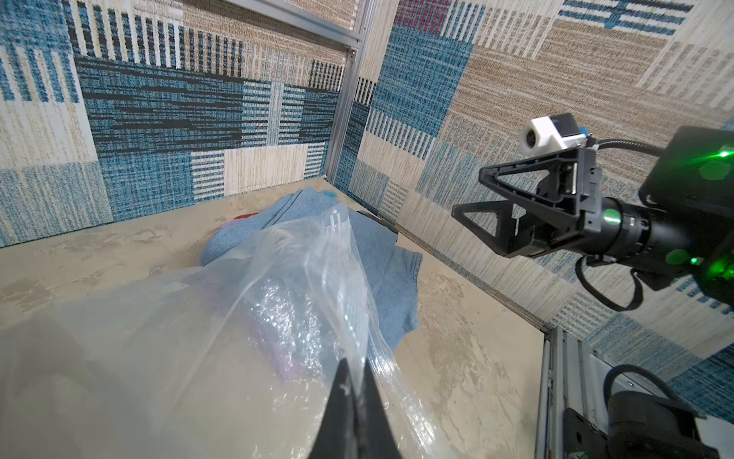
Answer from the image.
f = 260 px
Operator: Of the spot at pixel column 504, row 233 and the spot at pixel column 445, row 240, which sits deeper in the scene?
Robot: the spot at pixel column 445, row 240
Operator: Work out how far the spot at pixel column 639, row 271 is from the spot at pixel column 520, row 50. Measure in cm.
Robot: 44.0 cm
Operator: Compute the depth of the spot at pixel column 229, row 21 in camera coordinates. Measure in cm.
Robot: 46.5 cm
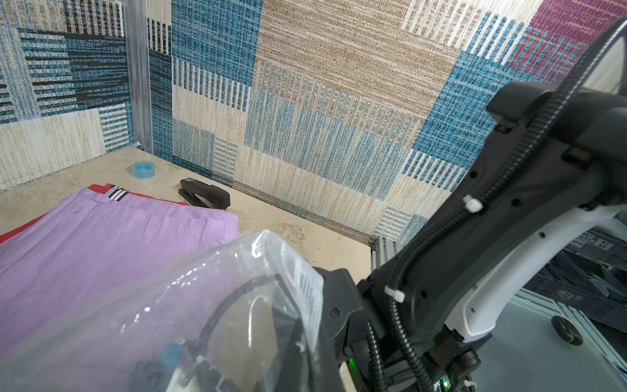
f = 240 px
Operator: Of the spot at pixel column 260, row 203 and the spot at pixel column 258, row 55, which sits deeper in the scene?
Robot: the spot at pixel column 260, row 203
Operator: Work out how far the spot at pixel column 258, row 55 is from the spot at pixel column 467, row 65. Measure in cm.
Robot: 43.6 cm
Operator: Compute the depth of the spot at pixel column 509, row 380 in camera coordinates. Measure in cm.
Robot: 43.5 cm
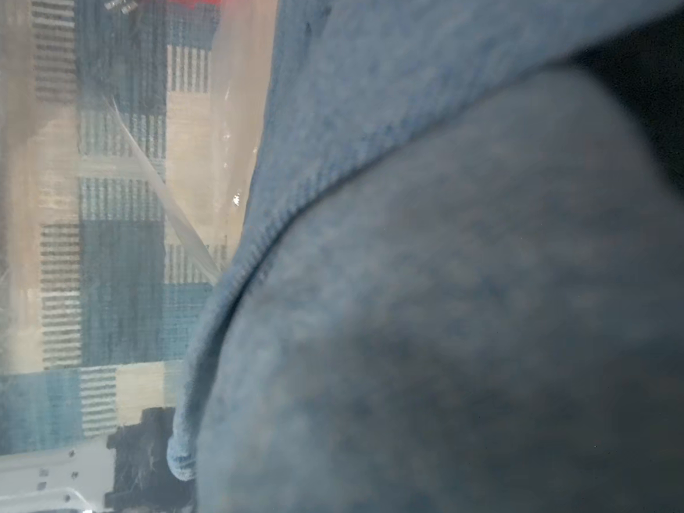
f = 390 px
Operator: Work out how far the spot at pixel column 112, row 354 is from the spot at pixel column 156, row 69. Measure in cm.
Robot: 48.6 cm
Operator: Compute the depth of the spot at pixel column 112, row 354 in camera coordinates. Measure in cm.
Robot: 67.1 cm
